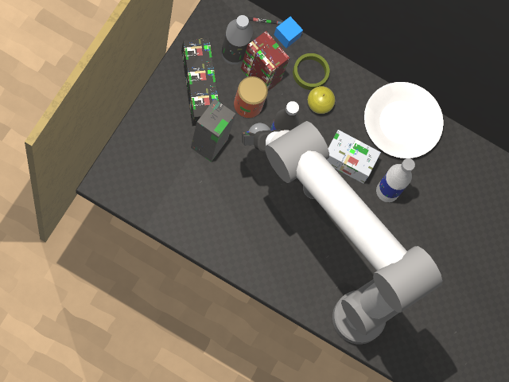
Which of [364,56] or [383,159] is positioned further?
[364,56]

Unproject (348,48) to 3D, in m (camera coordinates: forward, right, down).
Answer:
(4.131, 0.297, -0.450)

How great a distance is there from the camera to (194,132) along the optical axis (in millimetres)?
3185

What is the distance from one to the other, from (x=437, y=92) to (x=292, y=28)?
85.4cm

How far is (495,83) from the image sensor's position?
3.822 meters

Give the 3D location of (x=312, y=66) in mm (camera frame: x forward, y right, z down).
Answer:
(3403, 152, -323)

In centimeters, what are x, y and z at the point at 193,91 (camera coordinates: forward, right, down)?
(327.0, -15.2, -24.7)

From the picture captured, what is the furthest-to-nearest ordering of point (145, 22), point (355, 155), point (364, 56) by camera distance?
point (364, 56), point (145, 22), point (355, 155)

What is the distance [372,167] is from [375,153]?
1.45 inches

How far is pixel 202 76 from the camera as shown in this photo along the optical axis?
328.5 centimetres

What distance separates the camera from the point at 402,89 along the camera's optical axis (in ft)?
11.147

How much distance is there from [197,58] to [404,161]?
0.593m

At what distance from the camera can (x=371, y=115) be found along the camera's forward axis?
3.368 metres

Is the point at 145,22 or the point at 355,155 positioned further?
the point at 145,22

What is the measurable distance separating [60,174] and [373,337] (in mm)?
994

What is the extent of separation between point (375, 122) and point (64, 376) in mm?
1233

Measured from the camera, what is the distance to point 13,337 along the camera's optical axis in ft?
12.700

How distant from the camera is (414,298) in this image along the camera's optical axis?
8.901 ft

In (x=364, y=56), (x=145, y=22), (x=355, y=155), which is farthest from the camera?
(x=364, y=56)

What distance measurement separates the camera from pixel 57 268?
394.3cm

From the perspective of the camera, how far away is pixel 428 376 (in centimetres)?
321.4

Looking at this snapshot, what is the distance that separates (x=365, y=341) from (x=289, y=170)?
1.820 ft
